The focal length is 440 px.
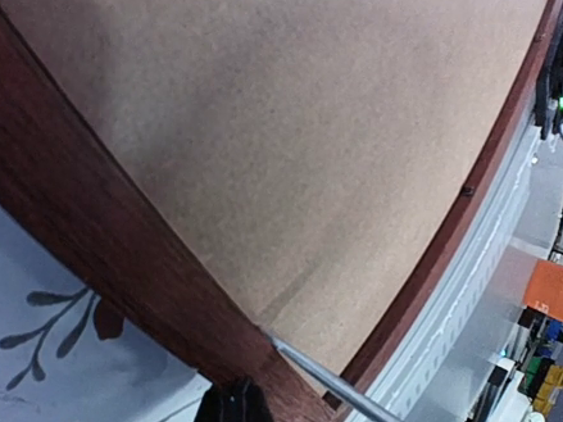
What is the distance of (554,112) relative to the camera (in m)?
0.329

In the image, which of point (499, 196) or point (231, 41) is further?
point (499, 196)

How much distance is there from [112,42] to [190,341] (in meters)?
0.054

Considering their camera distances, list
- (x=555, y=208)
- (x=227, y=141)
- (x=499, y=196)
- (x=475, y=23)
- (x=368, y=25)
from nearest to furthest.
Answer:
(x=227, y=141) → (x=368, y=25) → (x=475, y=23) → (x=499, y=196) → (x=555, y=208)

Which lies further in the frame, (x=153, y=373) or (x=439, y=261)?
(x=439, y=261)

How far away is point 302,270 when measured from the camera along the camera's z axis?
108 millimetres

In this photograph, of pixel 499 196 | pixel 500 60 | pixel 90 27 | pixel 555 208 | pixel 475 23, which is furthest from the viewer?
pixel 555 208

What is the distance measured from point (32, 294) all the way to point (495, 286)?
1.215 ft

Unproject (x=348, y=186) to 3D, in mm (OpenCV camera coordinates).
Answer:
(17, -6, 111)

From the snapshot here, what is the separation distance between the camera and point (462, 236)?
181 millimetres

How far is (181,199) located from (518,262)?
44.4 centimetres

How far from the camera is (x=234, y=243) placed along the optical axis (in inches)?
3.46

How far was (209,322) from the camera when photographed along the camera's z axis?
0.265 feet

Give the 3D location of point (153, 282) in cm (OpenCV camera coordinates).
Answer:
(-2.1, 1.2, 6.9)

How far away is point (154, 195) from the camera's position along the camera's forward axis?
0.233ft

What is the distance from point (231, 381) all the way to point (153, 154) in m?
0.053

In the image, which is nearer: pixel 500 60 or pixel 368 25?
pixel 368 25

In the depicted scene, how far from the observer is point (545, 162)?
0.391m

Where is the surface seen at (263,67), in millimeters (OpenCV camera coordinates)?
(-3, -27, 79)

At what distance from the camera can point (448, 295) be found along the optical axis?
0.773 ft

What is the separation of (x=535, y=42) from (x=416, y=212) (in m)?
0.162

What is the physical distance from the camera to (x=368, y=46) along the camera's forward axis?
101mm

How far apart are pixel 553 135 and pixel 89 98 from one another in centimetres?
46.4
